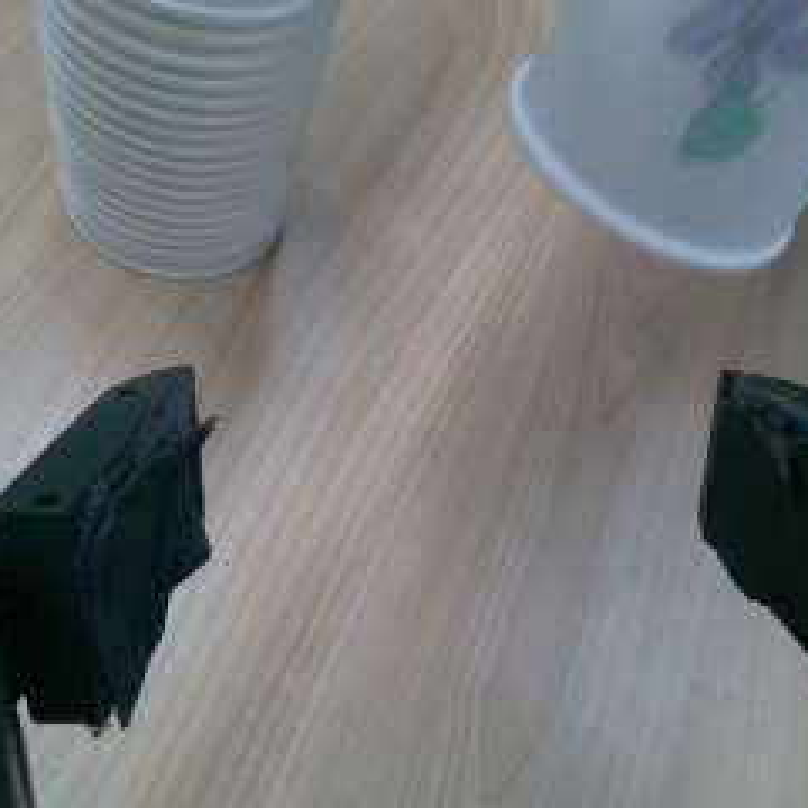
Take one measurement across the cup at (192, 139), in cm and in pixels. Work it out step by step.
Physical span ~ 6.7 cm
Edges: (55, 139), (301, 139)
Span in pixels = 301 - 55 = 246 px
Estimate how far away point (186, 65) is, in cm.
16.1
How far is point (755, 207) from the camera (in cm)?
13.8
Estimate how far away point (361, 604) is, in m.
0.200
